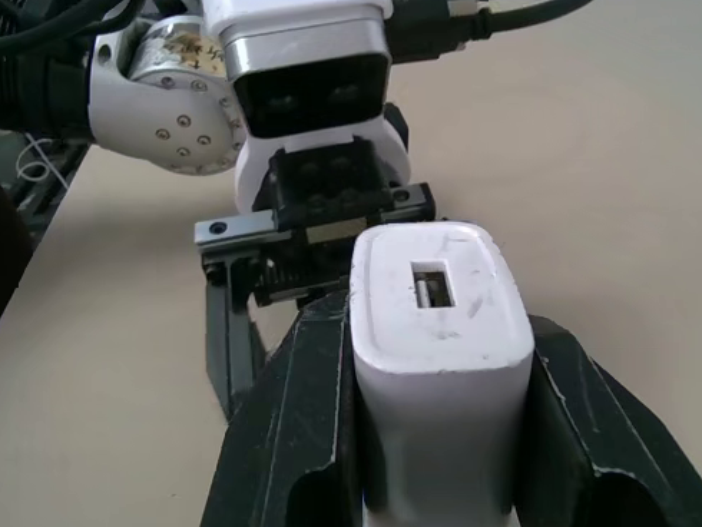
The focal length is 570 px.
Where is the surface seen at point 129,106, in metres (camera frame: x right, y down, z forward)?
(-0.093, -0.066, 0.242)

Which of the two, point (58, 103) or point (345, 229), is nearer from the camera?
point (345, 229)

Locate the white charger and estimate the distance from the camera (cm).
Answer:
(439, 367), 6.4 cm

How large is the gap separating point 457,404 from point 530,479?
0.051ft

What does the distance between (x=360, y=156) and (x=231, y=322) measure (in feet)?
0.214

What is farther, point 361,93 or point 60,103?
point 60,103

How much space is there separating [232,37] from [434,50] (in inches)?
2.55

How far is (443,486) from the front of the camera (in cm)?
7.3

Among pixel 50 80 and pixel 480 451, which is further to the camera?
pixel 50 80

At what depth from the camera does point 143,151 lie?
258mm

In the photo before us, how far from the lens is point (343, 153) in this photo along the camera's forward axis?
0.182 meters

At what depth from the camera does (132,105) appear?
0.792 feet

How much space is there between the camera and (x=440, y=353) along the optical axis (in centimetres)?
6.5

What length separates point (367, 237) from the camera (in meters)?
0.085

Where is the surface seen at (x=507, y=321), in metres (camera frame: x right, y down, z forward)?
(0.019, 0.007, 0.069)

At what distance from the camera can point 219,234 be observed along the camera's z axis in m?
0.175

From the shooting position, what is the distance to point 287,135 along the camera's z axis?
18.2cm
